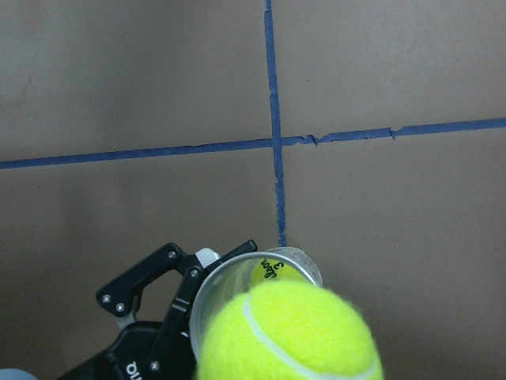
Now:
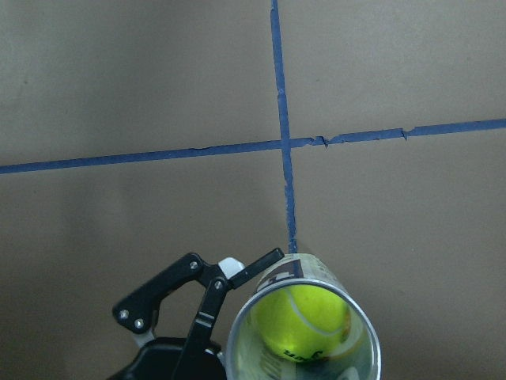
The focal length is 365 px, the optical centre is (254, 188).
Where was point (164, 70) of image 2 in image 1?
[161, 70]
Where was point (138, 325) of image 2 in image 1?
[119, 309]
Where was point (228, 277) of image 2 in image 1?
[203, 266]
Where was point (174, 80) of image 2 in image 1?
[170, 79]
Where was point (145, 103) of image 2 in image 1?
[142, 101]
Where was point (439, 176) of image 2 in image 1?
[426, 174]
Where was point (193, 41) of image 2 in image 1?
[189, 42]
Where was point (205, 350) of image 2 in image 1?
[181, 332]
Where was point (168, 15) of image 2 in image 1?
[166, 17]
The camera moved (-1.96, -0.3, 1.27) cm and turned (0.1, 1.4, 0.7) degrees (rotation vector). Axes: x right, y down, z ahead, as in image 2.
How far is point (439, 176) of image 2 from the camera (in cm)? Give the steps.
Same point in image 1: (426, 174)
Lens distortion: small
Corrected for the turn = (426, 174) rotated by (-0.1, -1.4, -0.7) degrees = (415, 173)
Parallax in x = 415 - 439 = -24 px
Pixels from centre = 415 - 254 = 161 px
Depth = (focal length * move right - pixels from centre * move ahead) / parallax = (365 * (-1.96) - 161 * 1.27) / (-24) = (-715.4 - 204.47) / (-24) = -919.87 / (-24) = 38.3 cm
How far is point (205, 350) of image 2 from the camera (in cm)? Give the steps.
Same point in image 1: (181, 332)
Lens distortion: small
Corrected for the turn = (181, 332) rotated by (-0.1, -1.4, -0.7) degrees = (173, 334)
Parallax in x = 173 - 205 = -32 px
Pixels from centre = 173 - 254 = -81 px
Depth = (focal length * move right - pixels from centre * move ahead) / parallax = (365 * (-1.96) - (-81) * 1.27) / (-32) = (-715.4 - (-102.87)) / (-32) = -612.53 / (-32) = 19.1 cm
